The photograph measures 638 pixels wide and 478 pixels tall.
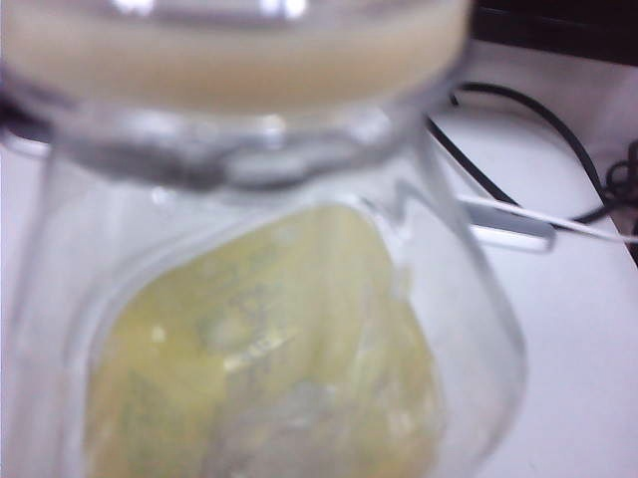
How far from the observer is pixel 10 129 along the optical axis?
258 mm

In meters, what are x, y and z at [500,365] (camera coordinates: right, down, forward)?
(0.071, 0.052, 0.183)

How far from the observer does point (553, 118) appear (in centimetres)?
33.7

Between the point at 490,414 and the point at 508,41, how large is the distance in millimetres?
175

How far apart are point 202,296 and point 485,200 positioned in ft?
0.554

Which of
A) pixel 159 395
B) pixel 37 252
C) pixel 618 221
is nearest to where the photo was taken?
pixel 159 395

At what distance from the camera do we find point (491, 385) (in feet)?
0.572

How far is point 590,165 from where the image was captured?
30.4cm

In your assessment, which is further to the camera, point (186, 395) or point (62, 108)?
point (62, 108)

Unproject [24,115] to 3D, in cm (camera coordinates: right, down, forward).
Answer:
(-17.0, -7.0, 25.8)

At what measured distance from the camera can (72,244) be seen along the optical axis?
202mm

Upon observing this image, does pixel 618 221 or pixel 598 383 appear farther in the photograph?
pixel 618 221

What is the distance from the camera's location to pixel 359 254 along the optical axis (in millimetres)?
203

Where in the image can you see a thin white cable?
(558, 222)

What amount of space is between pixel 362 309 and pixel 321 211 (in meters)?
0.060

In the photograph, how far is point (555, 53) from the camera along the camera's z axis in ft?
0.743

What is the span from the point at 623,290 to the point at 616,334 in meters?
0.031

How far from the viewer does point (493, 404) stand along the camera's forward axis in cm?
17.0
